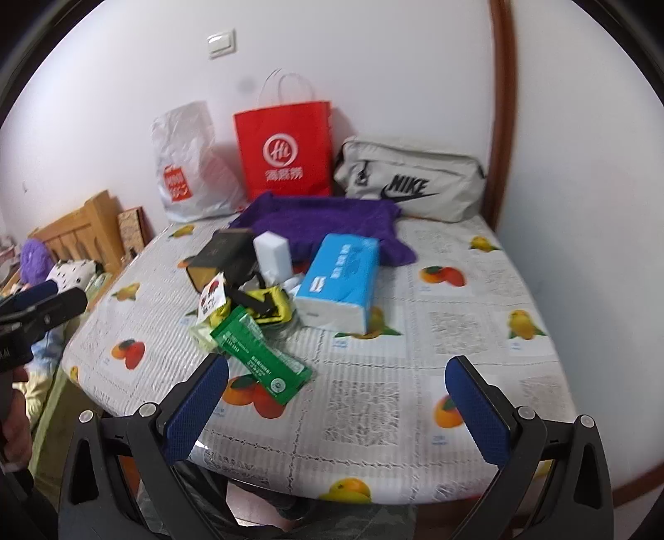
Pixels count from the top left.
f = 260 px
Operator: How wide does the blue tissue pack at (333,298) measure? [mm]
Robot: approx. 91mm
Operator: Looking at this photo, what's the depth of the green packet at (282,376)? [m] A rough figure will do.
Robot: approx. 0.28m
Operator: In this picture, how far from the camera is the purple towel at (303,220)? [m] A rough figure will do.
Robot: approx. 0.58m
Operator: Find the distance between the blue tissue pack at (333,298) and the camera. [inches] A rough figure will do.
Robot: approx. 12in
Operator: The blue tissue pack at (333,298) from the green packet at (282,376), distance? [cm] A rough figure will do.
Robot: approx. 11cm
